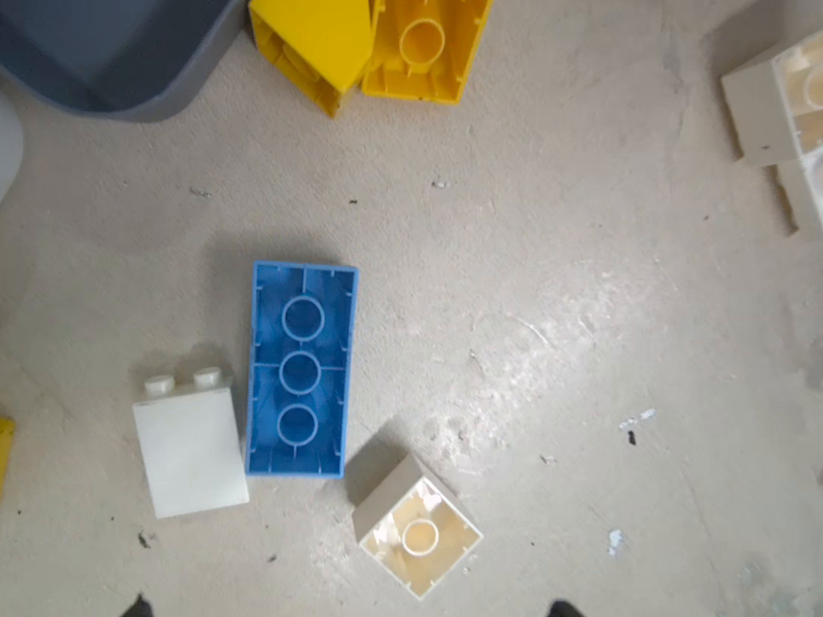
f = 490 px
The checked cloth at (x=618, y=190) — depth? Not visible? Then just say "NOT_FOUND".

NOT_FOUND

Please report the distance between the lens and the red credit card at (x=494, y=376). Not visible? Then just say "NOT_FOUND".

NOT_FOUND

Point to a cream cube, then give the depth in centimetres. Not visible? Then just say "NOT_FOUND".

(x=417, y=526), 16.8 centimeters

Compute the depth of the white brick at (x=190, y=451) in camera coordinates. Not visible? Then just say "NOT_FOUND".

16.0 centimeters

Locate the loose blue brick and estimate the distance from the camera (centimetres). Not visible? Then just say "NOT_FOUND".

(x=299, y=370), 15.7 centimeters

